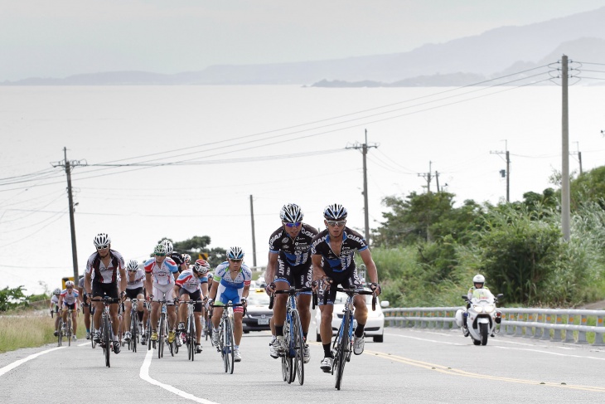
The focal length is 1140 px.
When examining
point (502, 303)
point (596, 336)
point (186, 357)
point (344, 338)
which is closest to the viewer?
point (344, 338)

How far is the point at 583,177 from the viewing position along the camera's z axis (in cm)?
6650

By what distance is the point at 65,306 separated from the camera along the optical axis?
101 ft

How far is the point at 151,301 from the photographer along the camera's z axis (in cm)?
2119

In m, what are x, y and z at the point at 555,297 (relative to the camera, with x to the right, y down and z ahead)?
(9.17, 3.45, 41.31)

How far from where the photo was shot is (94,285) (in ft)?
60.1

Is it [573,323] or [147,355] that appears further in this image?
[573,323]

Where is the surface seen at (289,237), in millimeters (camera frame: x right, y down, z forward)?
(-157, 434, 13898)

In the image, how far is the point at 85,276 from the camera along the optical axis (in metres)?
17.9

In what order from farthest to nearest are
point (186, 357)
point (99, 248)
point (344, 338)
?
point (186, 357), point (99, 248), point (344, 338)

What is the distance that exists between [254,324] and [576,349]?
14185 millimetres

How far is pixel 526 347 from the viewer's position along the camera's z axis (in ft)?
86.5

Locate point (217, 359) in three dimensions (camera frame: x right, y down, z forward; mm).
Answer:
(-1545, 2863, 20734)

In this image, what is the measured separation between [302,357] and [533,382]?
2984 millimetres

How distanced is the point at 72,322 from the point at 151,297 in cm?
1085

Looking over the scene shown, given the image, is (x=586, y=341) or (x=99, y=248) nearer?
(x=99, y=248)

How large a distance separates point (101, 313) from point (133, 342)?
4.39 metres

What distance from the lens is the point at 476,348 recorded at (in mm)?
26062

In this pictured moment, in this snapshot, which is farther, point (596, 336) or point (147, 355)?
point (596, 336)

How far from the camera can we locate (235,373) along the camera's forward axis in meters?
16.7

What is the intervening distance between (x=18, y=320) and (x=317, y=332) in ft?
44.2

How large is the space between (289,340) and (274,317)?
0.57 m

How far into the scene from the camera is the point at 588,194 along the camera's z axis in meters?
61.1
